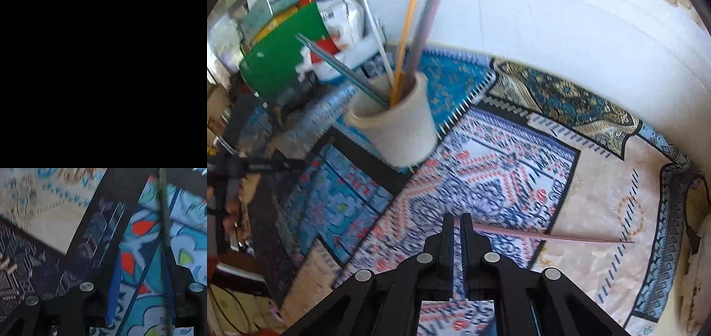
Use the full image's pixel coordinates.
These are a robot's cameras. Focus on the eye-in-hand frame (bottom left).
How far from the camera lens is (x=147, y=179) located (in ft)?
0.498

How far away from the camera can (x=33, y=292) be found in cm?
16.1

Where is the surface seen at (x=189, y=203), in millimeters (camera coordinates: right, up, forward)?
(78, 42, 149)

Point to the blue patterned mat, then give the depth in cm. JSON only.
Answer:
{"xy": [201, 259], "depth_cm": 14.9}

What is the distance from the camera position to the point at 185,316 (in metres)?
0.069

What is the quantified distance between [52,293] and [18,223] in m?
0.070

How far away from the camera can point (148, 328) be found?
154 millimetres

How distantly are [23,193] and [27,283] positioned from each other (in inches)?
3.27

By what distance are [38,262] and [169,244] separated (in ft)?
0.385

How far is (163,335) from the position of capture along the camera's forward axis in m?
0.153

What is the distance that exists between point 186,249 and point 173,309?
0.091 metres

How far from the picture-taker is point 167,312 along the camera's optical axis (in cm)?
15.3

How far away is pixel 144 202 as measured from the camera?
152 millimetres

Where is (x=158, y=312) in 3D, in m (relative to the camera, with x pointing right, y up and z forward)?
(0.045, -0.056, 0.153)

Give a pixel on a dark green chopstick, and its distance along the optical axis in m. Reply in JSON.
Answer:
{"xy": [164, 229], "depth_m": 0.152}

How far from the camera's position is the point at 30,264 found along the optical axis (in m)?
0.161
